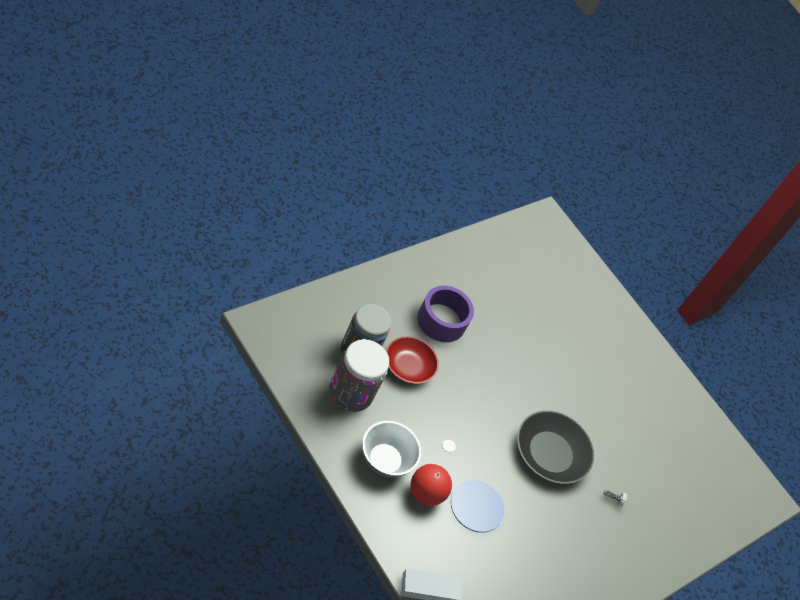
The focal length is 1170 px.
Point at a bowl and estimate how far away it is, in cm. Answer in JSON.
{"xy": [391, 449], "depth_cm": 196.5}
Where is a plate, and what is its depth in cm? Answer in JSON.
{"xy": [555, 447], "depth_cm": 206.4}
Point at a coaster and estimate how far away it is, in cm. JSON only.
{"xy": [477, 506], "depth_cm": 194.9}
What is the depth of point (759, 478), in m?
2.16
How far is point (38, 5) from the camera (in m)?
3.49
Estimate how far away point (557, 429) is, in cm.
208.3
